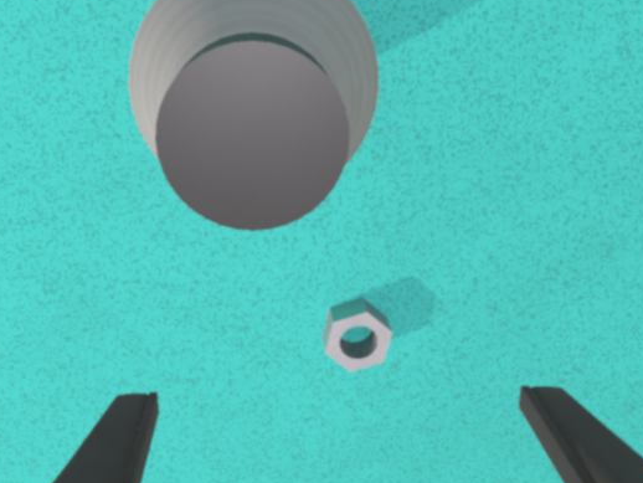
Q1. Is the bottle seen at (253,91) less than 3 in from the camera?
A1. no

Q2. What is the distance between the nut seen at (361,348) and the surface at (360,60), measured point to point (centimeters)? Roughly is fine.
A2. about 18 cm

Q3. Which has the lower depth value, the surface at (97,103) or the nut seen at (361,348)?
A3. the surface at (97,103)

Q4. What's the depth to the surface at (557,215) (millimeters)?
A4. about 283 mm

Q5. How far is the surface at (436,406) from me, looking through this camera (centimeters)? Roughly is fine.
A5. about 32 cm

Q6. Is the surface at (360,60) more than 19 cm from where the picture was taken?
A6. no

